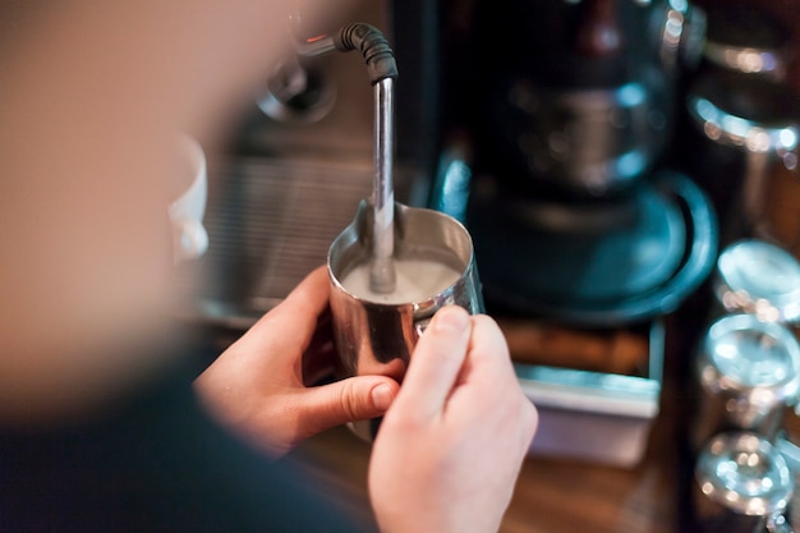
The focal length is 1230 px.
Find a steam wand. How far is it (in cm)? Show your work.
Position in the image: (381, 138)
Endpoints: (358, 23), (391, 292)
Span in pixels = sqrt((391 - 358)^2 + (292 - 23)^2) = 271 px
Real span: about 14.3 cm
Depth = focal length * real span / span in pixels = 1230 * 14.3 / 271 = 64.9 cm
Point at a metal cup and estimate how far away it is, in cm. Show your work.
Position in the image: (396, 316)
Endpoints: (355, 431), (440, 214)
Span in pixels = sqrt((440 - 355)^2 + (431 - 214)^2) = 233 px
Real span: about 12.6 cm
Depth = focal length * real span / span in pixels = 1230 * 12.6 / 233 = 66.5 cm
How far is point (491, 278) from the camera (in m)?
0.96
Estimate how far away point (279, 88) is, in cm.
96.0
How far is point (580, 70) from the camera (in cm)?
92.5
